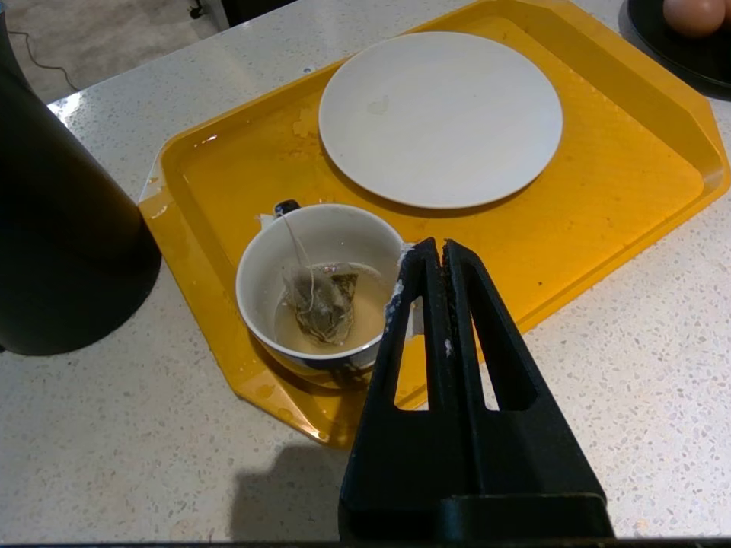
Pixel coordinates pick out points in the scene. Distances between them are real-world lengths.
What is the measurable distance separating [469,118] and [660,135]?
6.45 inches

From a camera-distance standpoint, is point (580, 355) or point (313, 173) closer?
point (580, 355)

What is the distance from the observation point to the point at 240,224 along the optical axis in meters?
0.385

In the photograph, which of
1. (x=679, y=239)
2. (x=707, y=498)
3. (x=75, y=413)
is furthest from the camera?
(x=679, y=239)

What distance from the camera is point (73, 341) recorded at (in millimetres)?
337

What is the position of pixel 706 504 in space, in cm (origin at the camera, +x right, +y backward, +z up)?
(19.9, -27.3, -13.4)

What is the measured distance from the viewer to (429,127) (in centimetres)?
41.2

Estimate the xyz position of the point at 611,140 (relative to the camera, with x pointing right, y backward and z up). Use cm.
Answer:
(21.0, -40.9, 11.4)

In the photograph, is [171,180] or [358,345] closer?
[358,345]

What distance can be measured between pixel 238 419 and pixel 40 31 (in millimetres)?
2053

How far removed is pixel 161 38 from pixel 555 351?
191.0 centimetres

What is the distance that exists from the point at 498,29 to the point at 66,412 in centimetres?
49.1

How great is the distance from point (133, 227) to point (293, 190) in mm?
118

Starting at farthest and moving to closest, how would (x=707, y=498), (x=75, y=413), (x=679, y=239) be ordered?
(x=679, y=239) > (x=75, y=413) > (x=707, y=498)

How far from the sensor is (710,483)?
27.8 centimetres

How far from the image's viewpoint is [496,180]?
378 millimetres

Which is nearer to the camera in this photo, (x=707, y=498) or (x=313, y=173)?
(x=707, y=498)

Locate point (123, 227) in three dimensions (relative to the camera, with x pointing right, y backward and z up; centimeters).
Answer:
(-15.7, -33.3, 3.0)

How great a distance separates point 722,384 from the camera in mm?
305

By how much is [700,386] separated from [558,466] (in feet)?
0.999

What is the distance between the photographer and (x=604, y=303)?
0.338m

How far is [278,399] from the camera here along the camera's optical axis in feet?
0.969

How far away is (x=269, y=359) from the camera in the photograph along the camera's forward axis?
11.98 inches
